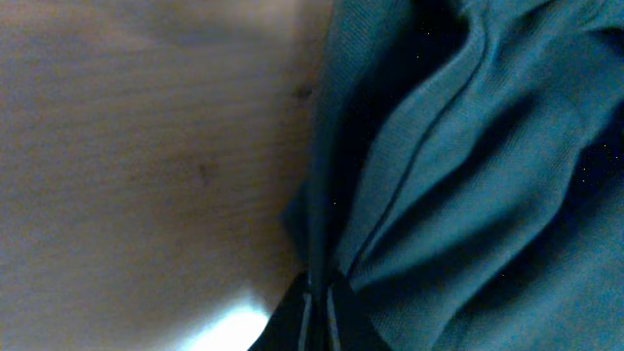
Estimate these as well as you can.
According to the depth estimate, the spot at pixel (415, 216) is 116 mm from the camera.
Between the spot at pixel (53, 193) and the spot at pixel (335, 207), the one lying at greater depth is the spot at pixel (335, 207).
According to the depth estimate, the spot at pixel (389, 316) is 113 mm from the camera.
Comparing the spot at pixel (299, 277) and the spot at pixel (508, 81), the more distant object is the spot at pixel (508, 81).
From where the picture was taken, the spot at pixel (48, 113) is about 80 mm away.
